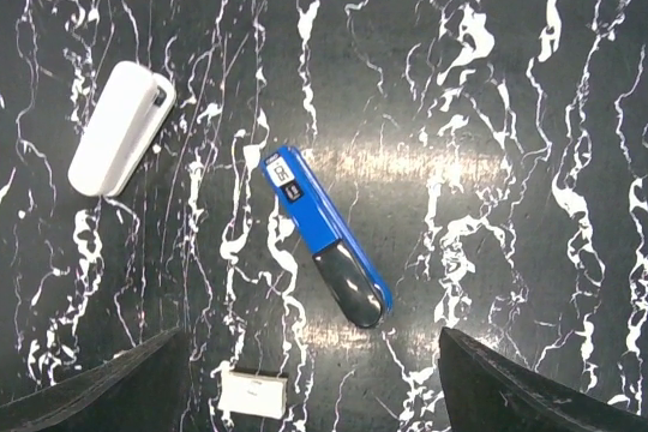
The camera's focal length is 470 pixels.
A grasp on the white stapler at (136, 103) requires a jaw opening of about 1.9 inches.
Based on the photo, the length of the white stapler at (136, 103) is estimated at 4.0 inches.
The estimated depth of the white stapler at (136, 103) from the camera is 13.1 inches.
The depth of the blue stapler at (352, 277) is 12.6 inches.
